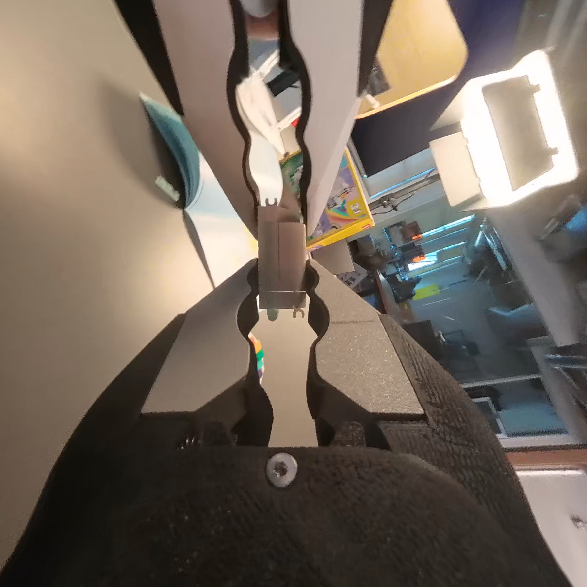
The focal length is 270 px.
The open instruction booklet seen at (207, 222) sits 28 cm from the camera.
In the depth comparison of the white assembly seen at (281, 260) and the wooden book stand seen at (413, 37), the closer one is the white assembly.
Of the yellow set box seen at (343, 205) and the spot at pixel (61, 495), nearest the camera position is the spot at pixel (61, 495).
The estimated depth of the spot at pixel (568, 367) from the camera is 404 cm.
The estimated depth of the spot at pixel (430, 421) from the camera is 6 cm.
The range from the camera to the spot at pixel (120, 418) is 6 cm.
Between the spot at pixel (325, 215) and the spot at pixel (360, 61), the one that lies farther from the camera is the spot at pixel (325, 215).
